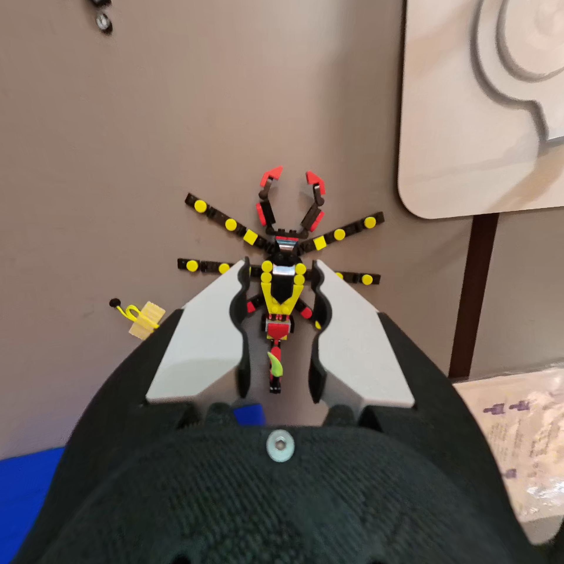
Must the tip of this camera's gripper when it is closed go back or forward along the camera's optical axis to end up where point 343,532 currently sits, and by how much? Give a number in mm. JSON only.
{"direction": "back", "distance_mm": 113}

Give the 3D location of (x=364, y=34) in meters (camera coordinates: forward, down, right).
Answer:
(0.148, -0.155, 0.052)

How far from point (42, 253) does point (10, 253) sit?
0.073ft

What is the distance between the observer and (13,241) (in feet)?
0.568

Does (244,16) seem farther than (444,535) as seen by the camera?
Yes

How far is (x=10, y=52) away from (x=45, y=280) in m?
0.144

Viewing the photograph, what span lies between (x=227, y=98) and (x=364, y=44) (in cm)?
9.3

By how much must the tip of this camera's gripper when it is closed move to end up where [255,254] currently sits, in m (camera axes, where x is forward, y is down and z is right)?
(0.032, -0.007, -0.021)

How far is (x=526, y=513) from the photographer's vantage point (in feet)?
0.948

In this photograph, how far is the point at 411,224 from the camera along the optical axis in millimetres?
184

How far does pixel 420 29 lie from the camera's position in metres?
0.145

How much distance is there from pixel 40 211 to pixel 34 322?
0.299 ft

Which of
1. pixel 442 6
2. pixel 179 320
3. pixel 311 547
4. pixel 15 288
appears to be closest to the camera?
pixel 311 547

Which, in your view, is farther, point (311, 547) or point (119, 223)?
point (119, 223)

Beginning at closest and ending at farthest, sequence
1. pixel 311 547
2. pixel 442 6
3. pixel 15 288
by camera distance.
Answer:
pixel 311 547 < pixel 442 6 < pixel 15 288

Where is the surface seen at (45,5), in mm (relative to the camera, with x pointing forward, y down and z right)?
(137, -160, -136)

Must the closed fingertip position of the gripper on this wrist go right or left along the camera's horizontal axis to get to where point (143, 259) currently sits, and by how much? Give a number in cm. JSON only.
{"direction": "left", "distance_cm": 10.6}

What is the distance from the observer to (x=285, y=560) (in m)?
0.037

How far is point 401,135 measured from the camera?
162mm

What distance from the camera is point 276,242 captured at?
0.541 ft

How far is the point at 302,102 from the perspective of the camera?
0.157 meters

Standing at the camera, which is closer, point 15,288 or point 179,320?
point 179,320

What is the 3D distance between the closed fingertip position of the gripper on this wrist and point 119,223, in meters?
0.124

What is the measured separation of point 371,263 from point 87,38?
23.5cm

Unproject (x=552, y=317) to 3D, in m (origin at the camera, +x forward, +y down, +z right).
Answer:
(0.213, 0.032, 0.243)

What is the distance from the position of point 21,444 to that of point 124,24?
35.5 cm

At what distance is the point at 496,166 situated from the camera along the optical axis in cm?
17.0
